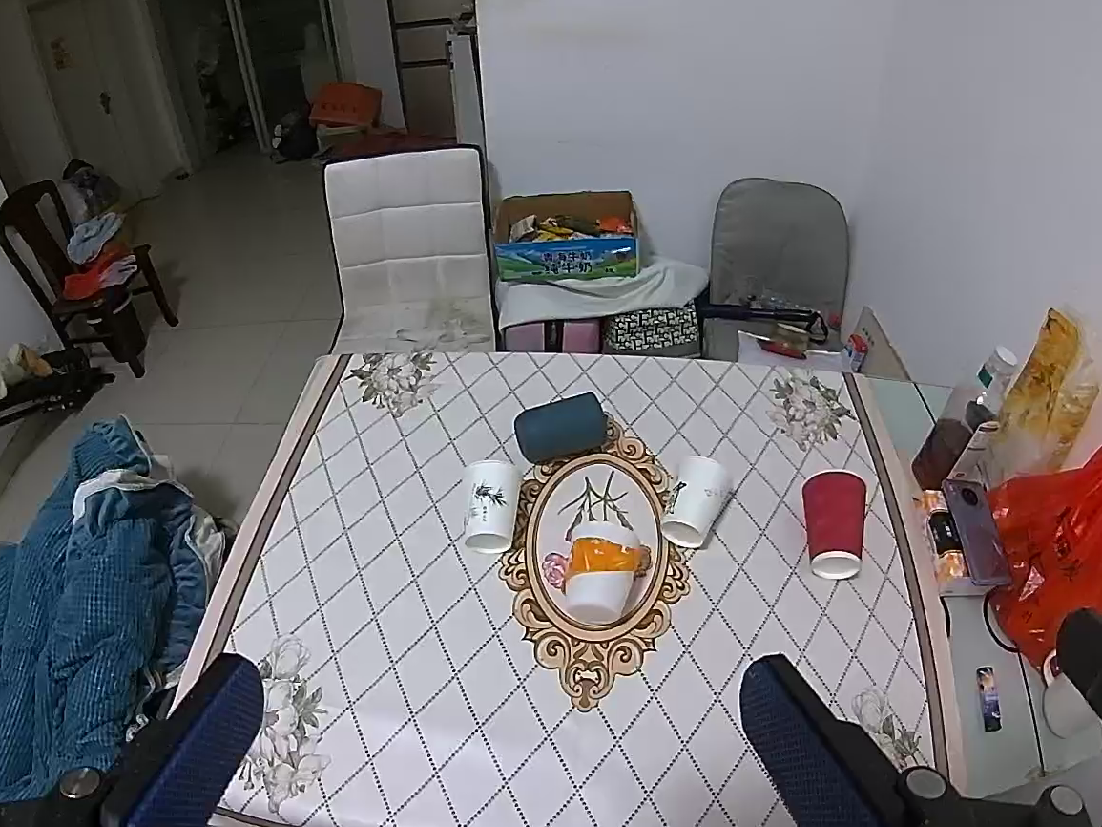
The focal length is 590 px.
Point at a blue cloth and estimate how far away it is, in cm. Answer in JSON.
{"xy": [73, 620], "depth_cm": 87.9}
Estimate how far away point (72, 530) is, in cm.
96.5
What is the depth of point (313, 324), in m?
2.316
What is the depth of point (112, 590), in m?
0.918
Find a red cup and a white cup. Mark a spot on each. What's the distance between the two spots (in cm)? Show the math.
Red cup: pixel (831, 495), depth ≈ 61.8 cm
White cup: pixel (704, 486), depth ≈ 64.9 cm
Offset across the image ≈ 15.9 cm
Depth offset = 64.9 - 61.8 = 3.1 cm
Distance = sqrt(offset across the image^2 + depth offset^2) = sqrt(15.9^2 + 3.1^2) = 16.2 cm
